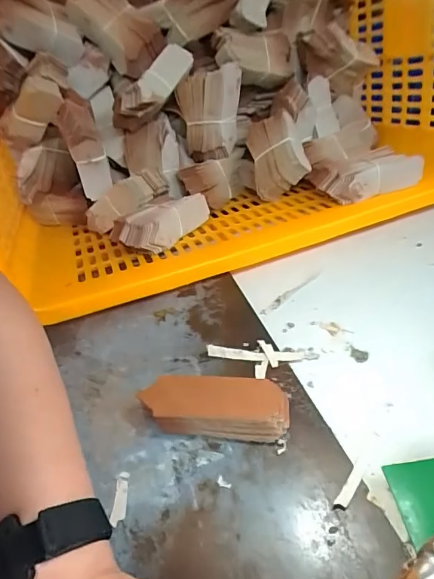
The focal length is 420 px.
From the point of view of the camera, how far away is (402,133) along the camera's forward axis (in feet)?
2.159

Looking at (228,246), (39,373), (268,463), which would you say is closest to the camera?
(39,373)

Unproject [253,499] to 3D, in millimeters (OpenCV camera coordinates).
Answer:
(27, 155, 313)

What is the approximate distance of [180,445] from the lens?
1.142 feet

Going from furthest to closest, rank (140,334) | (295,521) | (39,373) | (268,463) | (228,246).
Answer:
(228,246) > (140,334) > (268,463) > (295,521) > (39,373)

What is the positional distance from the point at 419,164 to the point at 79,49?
0.465 metres

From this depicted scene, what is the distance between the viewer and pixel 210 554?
0.289m

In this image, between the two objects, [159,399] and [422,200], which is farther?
[422,200]

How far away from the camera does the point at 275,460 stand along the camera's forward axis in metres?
0.333

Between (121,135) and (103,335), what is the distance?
1.017 ft

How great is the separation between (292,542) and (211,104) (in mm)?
500

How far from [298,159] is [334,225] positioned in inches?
4.45

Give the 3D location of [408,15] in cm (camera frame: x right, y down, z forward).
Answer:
(26.2, -37.4, 57.9)

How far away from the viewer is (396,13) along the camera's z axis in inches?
23.14

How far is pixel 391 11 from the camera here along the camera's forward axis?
0.590 metres

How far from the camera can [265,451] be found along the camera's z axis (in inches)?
13.30

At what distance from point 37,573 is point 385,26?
735mm

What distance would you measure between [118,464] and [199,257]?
238 millimetres

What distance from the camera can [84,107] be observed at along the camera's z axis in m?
0.505

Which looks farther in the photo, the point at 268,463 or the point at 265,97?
the point at 265,97

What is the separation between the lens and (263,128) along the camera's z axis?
2.000ft

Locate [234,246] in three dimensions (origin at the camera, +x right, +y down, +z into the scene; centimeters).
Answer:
(2.0, -5.1, 49.4)

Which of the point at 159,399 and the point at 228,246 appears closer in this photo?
the point at 159,399
